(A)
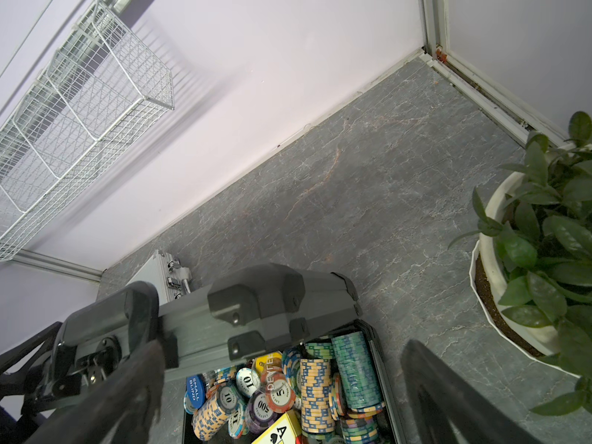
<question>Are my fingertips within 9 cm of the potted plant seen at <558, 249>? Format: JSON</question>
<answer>{"value": false}</answer>
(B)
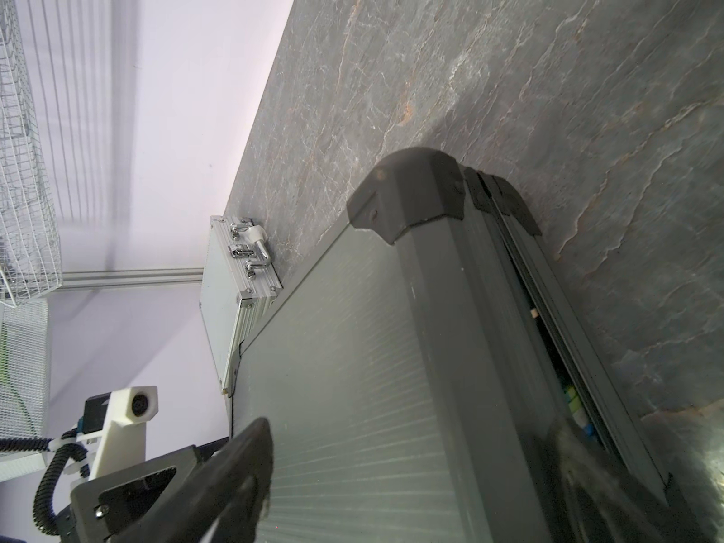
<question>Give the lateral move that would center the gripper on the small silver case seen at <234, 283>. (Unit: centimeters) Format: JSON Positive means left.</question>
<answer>{"left_cm": 25.0}</answer>
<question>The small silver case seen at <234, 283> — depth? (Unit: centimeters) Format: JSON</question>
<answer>{"value_cm": 43.4}</answer>
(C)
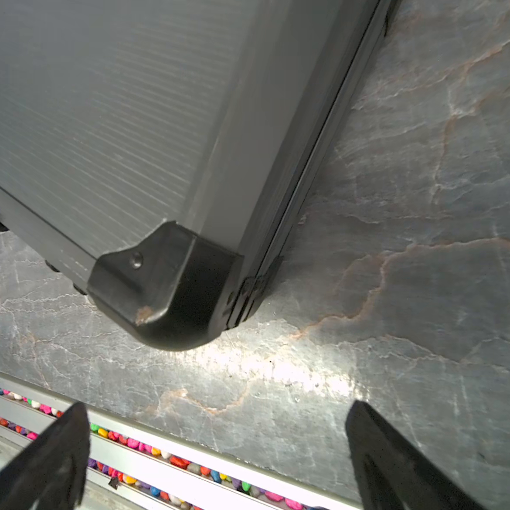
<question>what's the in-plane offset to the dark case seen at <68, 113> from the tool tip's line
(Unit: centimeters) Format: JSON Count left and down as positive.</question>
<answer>{"left_cm": 6.5, "down_cm": -8.2}</answer>
